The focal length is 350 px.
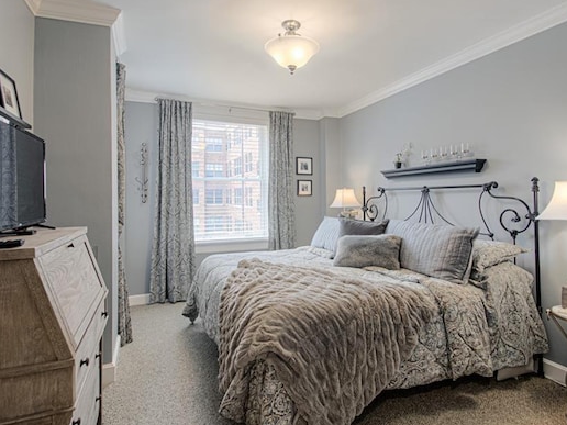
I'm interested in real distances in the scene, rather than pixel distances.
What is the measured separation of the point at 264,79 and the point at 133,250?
2.60 metres

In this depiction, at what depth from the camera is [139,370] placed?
8.80 ft

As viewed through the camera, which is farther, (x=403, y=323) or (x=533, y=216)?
(x=533, y=216)

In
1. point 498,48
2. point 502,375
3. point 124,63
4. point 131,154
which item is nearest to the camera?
point 502,375

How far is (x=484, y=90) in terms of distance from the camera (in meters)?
2.93

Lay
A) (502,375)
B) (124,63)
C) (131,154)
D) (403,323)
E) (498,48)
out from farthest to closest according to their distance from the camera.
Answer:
(131,154) > (124,63) > (498,48) > (502,375) > (403,323)

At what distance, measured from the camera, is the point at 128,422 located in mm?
2062

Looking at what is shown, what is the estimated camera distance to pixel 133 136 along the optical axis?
4377 mm

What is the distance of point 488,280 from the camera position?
7.55 ft

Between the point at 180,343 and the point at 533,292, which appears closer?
the point at 533,292

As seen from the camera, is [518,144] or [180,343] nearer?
[518,144]

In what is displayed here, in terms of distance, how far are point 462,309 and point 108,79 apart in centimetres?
286

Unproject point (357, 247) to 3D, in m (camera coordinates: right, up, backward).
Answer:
(0.64, -0.30, -2.96)

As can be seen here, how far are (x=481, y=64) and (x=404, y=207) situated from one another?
1.59 m

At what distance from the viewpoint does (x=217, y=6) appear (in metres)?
2.39

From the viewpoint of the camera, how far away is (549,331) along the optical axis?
2474mm

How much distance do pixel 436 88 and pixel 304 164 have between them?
2266mm

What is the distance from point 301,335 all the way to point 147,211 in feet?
10.9

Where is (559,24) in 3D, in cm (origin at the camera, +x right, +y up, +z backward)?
(195, 133, -236)

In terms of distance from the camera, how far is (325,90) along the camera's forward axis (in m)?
4.23

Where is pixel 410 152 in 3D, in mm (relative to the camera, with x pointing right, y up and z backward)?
(1408, 669, -3778)

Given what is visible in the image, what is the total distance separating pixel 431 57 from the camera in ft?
10.5

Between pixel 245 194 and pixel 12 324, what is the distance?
4073 millimetres
